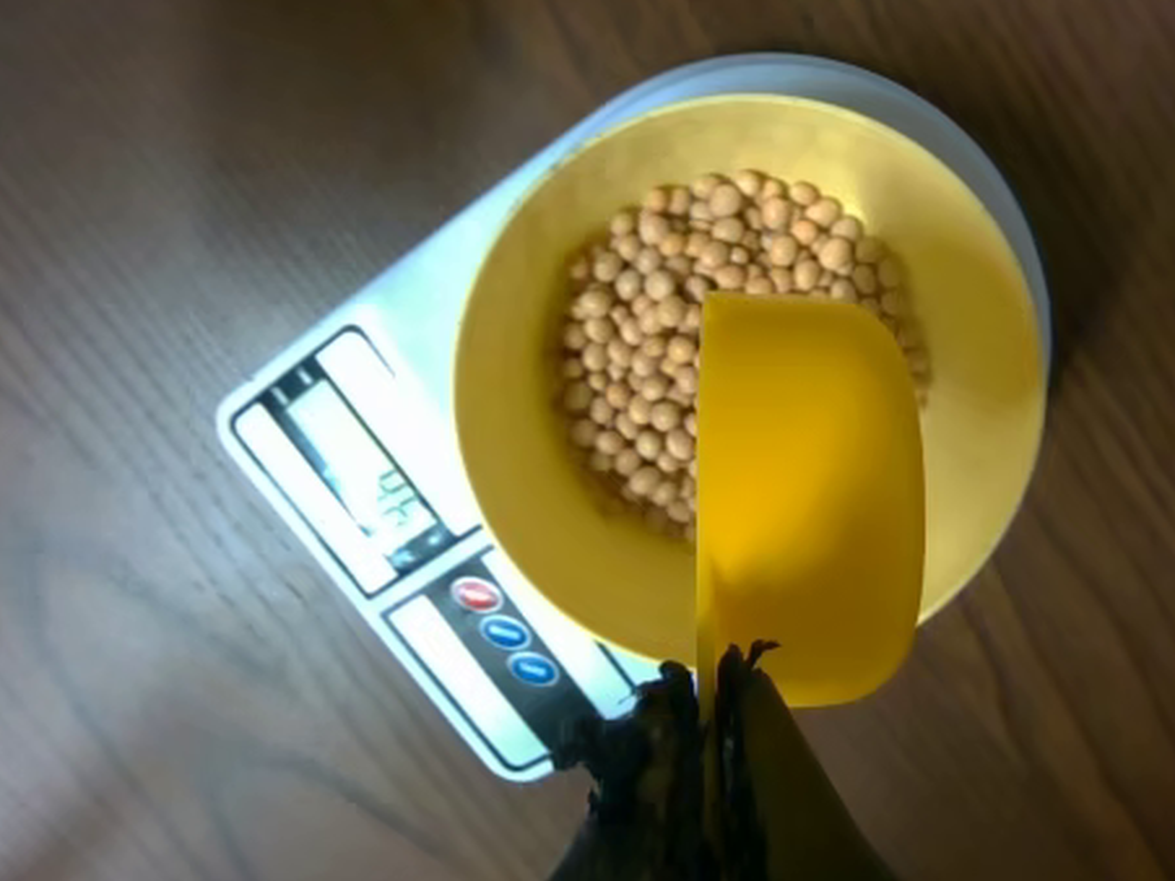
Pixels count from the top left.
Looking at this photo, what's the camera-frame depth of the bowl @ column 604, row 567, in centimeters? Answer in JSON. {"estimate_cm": 19.8}
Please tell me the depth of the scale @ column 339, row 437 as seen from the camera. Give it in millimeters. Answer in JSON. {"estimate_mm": 242}
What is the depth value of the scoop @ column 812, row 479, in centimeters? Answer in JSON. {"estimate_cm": 11.8}
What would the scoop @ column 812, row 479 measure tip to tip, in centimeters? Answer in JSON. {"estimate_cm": 6.1}
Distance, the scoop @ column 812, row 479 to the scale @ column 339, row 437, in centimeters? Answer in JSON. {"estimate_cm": 17.0}
